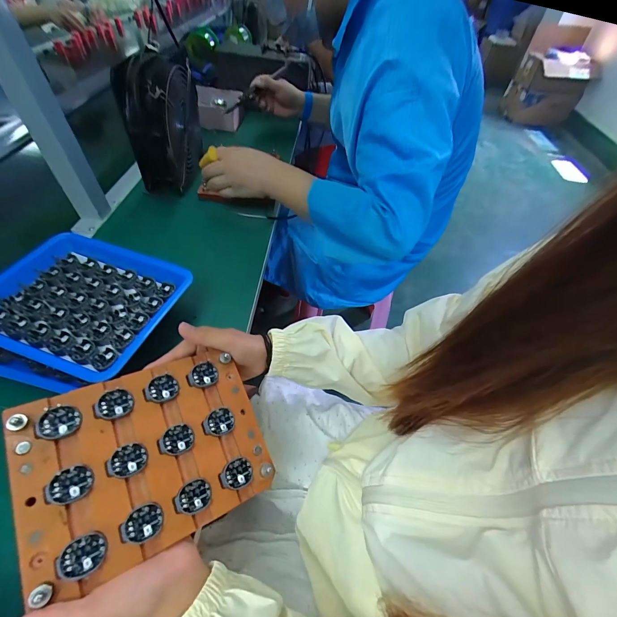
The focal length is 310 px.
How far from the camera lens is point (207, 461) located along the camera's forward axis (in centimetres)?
28.7

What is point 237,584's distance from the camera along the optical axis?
0.843 feet

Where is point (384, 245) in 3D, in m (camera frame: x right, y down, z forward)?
(0.118, -0.098, 0.474)

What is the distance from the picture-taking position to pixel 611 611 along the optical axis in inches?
4.50

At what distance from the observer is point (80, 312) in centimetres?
37.4

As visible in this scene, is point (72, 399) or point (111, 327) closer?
point (72, 399)

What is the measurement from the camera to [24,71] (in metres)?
0.375

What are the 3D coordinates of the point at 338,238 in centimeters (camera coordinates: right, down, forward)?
(4.9, -11.4, 49.6)

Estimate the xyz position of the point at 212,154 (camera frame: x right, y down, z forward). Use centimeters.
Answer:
(-15.8, -25.4, 50.4)

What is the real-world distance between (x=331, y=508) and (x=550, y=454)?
0.263 metres

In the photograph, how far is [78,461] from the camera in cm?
25.1

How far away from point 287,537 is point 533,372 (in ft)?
1.209

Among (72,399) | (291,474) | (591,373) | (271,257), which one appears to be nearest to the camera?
(591,373)

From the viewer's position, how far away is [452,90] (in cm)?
42.7

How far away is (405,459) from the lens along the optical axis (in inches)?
9.19

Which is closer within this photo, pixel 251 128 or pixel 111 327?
pixel 111 327

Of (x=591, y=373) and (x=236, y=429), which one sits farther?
(x=236, y=429)

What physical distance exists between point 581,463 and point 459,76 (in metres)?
0.493

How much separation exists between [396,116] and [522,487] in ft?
1.452

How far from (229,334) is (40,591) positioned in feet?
0.753

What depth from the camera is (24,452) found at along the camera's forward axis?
24.1 centimetres

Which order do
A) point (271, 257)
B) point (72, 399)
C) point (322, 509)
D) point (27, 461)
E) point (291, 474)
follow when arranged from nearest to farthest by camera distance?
point (27, 461), point (72, 399), point (322, 509), point (291, 474), point (271, 257)

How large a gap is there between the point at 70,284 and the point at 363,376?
397 mm
